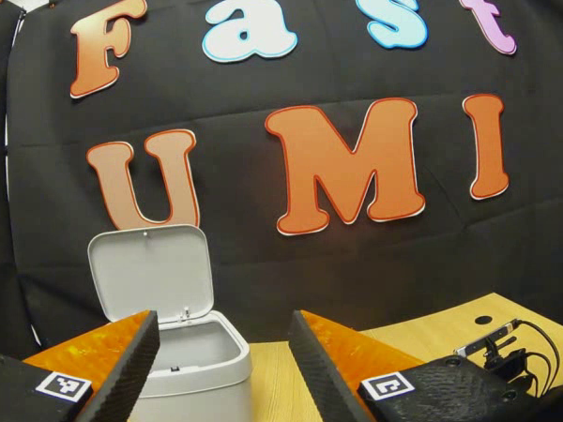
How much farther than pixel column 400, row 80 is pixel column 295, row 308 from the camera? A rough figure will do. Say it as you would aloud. Fourteen centimetres.
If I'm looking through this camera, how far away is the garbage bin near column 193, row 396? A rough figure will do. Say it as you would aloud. Thirty-three centimetres.
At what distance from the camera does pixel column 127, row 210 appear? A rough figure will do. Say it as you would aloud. Seventy-five centimetres.
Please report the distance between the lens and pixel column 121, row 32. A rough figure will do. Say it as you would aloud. Sixty-eight centimetres.
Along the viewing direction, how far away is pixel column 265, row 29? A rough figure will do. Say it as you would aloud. Sixty-seven centimetres.
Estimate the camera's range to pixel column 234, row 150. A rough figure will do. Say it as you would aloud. Seventy-two centimetres.
